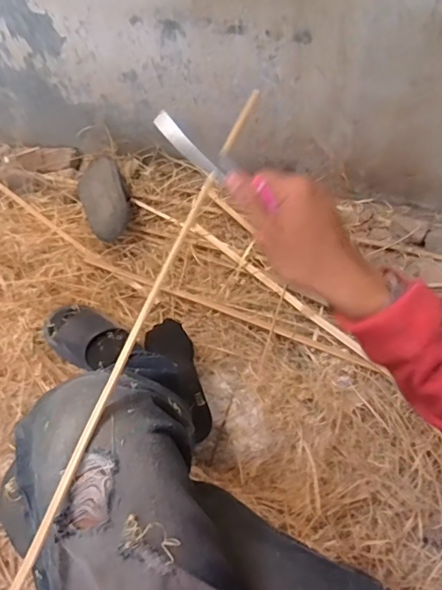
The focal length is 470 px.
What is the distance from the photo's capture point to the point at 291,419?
88.7cm

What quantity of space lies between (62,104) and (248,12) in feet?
1.868

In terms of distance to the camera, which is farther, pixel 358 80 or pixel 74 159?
pixel 74 159

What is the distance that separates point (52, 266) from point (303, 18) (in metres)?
0.736

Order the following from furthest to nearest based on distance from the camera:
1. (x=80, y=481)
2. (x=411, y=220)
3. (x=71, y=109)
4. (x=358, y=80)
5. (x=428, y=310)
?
1. (x=71, y=109)
2. (x=411, y=220)
3. (x=358, y=80)
4. (x=428, y=310)
5. (x=80, y=481)

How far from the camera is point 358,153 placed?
3.604ft

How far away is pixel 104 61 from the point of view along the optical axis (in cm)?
111.1

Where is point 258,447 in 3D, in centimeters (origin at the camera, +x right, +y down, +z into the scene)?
(7.0, 28.2, 87.7)

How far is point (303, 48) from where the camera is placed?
939mm

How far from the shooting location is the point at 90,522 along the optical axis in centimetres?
30.6

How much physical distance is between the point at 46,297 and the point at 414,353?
35.05 inches

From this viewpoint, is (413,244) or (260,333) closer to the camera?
(260,333)

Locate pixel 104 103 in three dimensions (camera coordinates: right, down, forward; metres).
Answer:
(-0.300, -0.492, 1.217)

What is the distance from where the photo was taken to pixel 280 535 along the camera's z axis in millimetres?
452

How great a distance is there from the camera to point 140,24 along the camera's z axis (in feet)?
3.295

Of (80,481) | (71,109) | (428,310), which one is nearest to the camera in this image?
(80,481)

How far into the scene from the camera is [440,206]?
113.0 centimetres

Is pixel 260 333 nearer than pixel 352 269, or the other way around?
pixel 352 269

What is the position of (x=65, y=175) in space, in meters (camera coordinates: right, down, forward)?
(-0.419, -0.321, 1.278)

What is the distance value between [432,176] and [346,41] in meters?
0.378

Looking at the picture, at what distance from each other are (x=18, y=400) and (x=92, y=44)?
80.3cm

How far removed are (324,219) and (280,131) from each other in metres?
0.796

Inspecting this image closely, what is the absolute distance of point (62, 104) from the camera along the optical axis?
4.077 ft
